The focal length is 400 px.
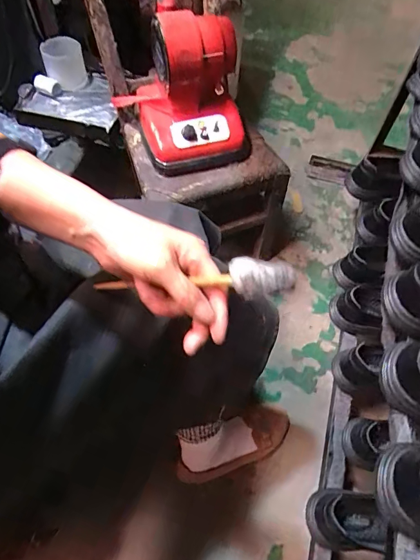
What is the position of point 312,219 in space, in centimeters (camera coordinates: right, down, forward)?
(26.8, -15.9, 104.6)

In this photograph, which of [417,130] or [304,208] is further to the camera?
[304,208]

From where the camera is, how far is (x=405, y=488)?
0.368 meters

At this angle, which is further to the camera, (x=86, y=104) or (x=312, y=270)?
(x=312, y=270)

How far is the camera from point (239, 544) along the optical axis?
2.335 ft

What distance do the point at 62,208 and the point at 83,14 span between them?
2.559 ft

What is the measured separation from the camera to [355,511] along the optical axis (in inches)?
25.03

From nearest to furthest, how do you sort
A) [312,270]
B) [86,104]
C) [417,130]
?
1. [417,130]
2. [86,104]
3. [312,270]

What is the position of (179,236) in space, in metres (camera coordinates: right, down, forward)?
(-0.026, -0.037, 0.337)

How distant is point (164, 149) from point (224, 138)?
11.3 centimetres

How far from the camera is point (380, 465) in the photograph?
39.9 cm

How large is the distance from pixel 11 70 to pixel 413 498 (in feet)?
4.095

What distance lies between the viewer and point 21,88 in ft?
3.549

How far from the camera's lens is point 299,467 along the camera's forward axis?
773 millimetres

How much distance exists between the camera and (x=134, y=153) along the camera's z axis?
2.602ft

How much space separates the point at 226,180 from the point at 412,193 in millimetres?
317

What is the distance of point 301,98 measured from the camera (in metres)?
1.217

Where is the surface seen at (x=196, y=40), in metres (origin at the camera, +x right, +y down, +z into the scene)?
(-0.023, -0.391, 0.655)

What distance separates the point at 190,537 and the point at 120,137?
791 millimetres

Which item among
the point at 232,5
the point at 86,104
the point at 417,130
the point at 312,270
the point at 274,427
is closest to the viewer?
the point at 417,130

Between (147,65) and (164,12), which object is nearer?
(164,12)

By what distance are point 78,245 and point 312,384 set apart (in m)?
0.650

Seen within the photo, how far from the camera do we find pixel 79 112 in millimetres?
871
